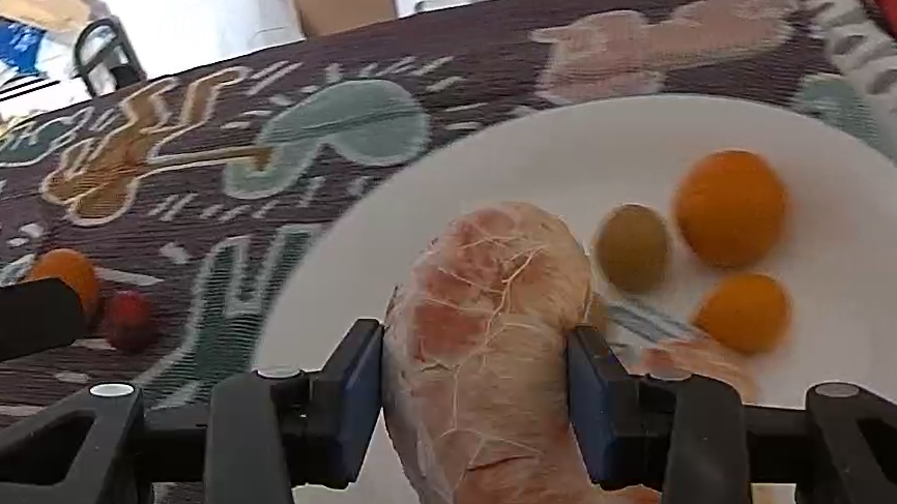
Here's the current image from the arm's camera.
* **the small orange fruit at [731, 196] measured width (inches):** 1.4
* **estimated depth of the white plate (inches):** 8.0
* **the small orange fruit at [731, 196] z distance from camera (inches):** 9.1
